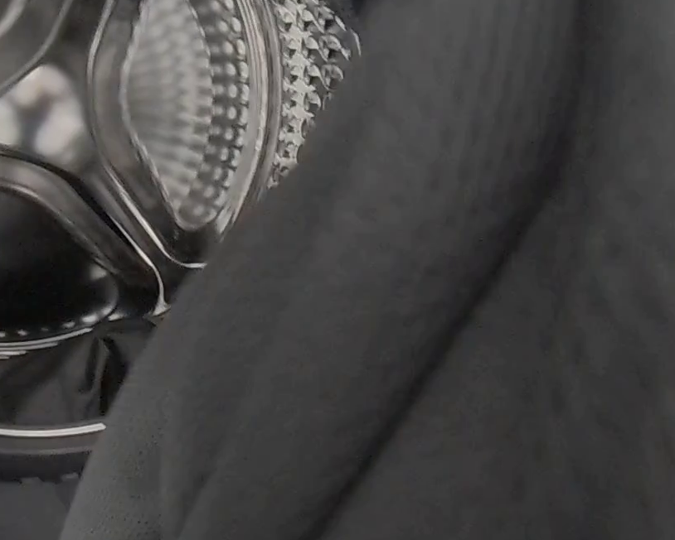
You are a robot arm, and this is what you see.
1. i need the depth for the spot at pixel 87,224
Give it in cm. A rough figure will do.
about 36 cm
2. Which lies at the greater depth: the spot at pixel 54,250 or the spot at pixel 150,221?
the spot at pixel 150,221
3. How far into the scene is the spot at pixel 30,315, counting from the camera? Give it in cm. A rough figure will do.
about 37 cm
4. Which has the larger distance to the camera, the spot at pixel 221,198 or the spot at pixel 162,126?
the spot at pixel 221,198
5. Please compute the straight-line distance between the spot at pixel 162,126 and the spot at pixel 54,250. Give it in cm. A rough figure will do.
about 16 cm
